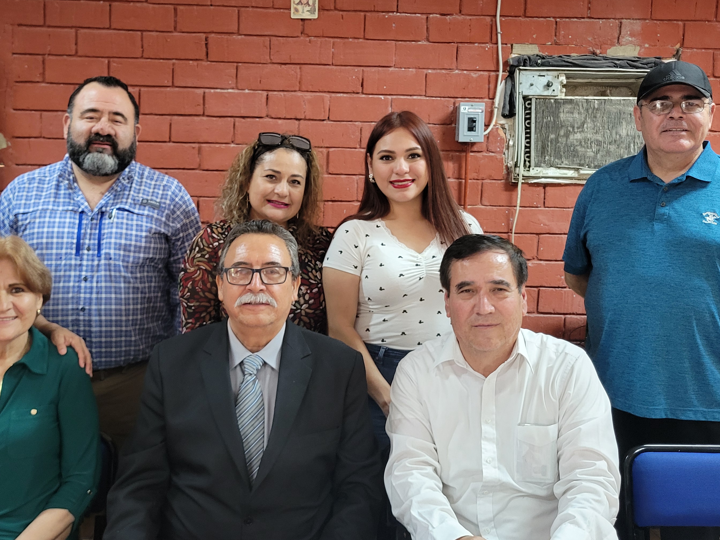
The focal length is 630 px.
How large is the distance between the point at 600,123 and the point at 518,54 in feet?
1.78

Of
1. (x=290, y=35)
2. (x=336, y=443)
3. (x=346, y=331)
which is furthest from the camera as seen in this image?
(x=290, y=35)

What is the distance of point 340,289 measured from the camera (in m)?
2.11

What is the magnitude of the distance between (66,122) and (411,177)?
1333mm

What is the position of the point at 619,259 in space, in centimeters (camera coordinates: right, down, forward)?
(84, -4, 216)

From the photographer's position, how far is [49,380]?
5.41 feet

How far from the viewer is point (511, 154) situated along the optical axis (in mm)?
3253

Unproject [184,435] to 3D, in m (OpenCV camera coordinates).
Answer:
(-0.45, 0.42, 1.59)

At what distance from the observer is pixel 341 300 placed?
6.93 ft

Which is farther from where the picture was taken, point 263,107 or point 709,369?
point 263,107

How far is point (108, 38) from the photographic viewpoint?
291 centimetres

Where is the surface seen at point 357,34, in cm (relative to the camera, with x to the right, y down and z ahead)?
(-2, -116, 306)

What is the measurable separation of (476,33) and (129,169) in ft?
6.11

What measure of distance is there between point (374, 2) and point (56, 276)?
199 cm

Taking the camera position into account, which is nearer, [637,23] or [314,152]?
[314,152]

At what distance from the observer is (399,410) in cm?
163

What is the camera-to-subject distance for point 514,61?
124 inches

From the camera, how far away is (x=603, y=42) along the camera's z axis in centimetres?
323

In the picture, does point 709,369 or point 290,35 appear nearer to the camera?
point 709,369

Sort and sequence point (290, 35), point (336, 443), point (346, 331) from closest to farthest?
point (336, 443)
point (346, 331)
point (290, 35)

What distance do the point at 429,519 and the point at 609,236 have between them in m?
1.22

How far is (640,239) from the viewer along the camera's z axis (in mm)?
2135

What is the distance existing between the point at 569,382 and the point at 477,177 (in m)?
1.82
